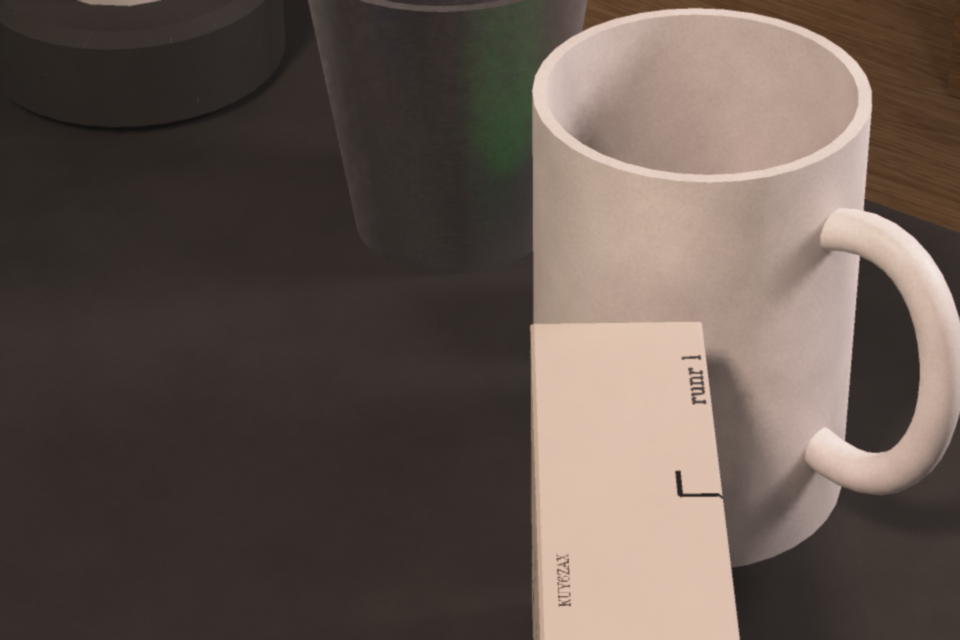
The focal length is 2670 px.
Depth comparison of the point at [407, 46] and the point at [552, 333]: the farther is the point at [407, 46].
Relative to the camera, the mug at pixel [737, 245] sits at a depth of 0.59 m.
From the lens, the point at [324, 182] is about 0.79 m away.
Between the point at [166, 121] and the point at [580, 523], the one closer to the camera is the point at [580, 523].
The z-distance from the camera to the point at [674, 519] is 0.53 m.
The vector from the point at [166, 121] to the mug at pixel [737, 245] has a length of 0.27 m.
The range from the camera to the point at [587, 17] is 2.73 m.
